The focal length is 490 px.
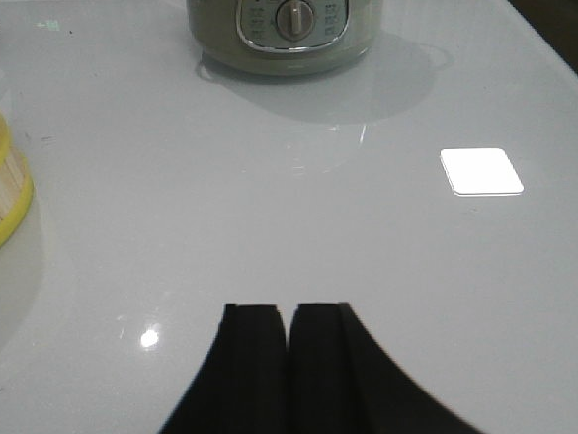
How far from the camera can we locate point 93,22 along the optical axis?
2.330ft

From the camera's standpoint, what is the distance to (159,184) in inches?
17.80

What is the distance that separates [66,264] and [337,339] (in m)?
0.337

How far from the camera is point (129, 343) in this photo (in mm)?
335

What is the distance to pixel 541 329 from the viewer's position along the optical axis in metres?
0.344

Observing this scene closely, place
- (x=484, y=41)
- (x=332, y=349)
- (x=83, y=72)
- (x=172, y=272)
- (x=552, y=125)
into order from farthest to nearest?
(x=484, y=41) → (x=83, y=72) → (x=552, y=125) → (x=172, y=272) → (x=332, y=349)

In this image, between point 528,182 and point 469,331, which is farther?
point 528,182

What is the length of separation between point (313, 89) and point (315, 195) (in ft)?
0.620

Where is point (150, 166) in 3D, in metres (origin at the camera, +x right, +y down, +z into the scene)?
(-0.135, -0.049, 0.472)

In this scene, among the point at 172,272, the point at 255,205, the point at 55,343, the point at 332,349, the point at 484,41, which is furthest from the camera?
the point at 484,41

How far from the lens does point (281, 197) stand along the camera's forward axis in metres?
0.436

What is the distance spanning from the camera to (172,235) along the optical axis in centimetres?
40.6

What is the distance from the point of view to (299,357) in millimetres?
102

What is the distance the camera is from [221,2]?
1.713 feet

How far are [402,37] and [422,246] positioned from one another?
394mm

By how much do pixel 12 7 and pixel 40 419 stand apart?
69.4 cm

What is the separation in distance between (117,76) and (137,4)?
22.5cm

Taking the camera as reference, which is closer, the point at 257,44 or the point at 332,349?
the point at 332,349

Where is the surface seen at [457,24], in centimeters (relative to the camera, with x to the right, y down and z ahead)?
(24.2, -27.7, 70.3)

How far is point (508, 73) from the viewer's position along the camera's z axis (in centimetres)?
59.9

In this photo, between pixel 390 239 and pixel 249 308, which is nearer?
pixel 249 308

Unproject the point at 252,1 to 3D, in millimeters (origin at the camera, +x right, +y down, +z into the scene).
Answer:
(-38, -223, 502)

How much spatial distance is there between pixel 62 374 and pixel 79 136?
0.902ft
